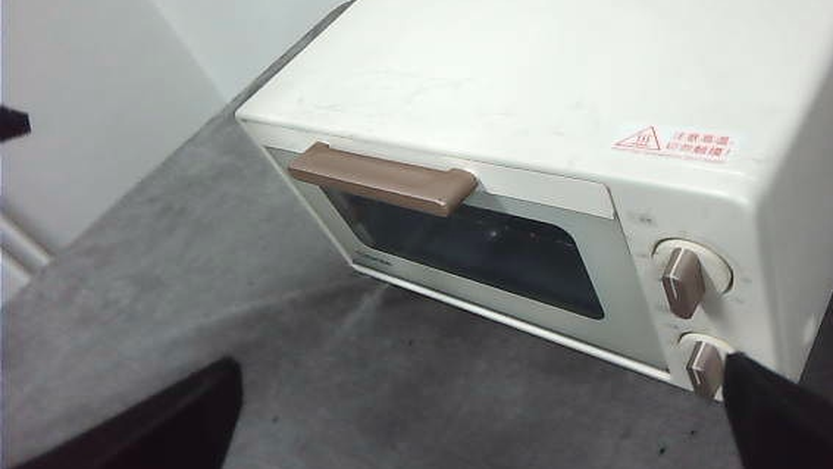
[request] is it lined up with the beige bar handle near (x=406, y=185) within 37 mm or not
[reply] No.
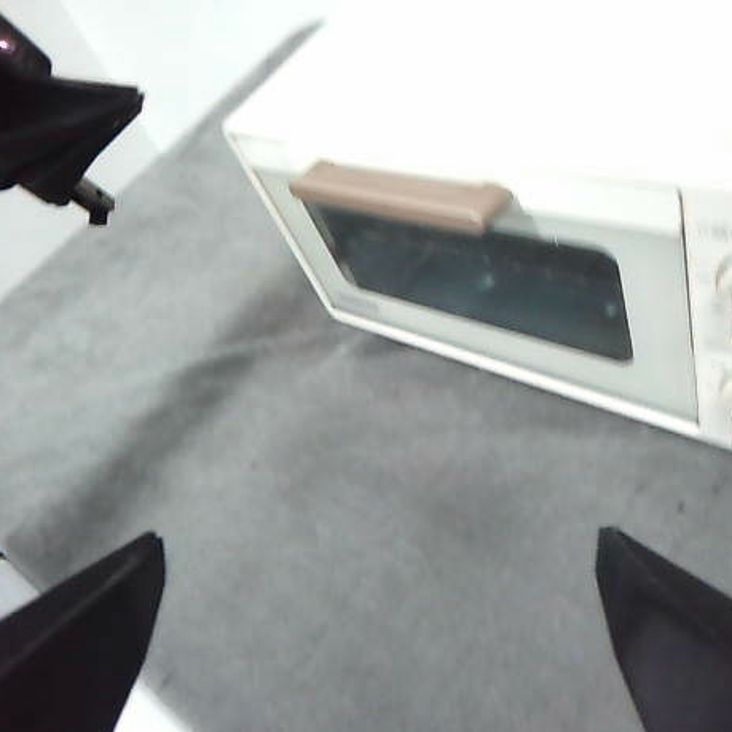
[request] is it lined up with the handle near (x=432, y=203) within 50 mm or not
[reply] Yes.
